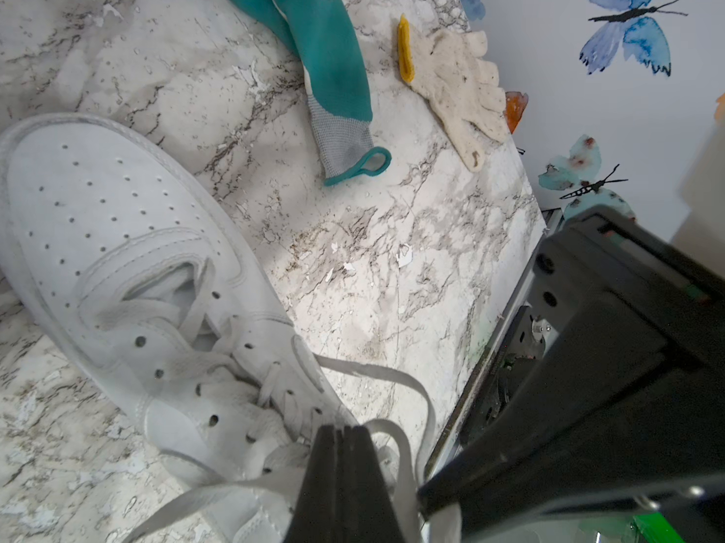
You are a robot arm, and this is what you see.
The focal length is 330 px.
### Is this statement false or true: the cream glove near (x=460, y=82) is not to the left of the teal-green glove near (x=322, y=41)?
True

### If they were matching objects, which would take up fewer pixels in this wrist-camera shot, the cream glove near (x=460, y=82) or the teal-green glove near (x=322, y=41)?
The cream glove

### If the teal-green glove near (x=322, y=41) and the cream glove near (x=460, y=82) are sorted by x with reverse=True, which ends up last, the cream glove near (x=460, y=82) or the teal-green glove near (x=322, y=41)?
The teal-green glove

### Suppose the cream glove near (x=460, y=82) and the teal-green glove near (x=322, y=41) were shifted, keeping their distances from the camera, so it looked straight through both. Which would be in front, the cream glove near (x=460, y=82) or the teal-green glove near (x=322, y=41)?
The teal-green glove

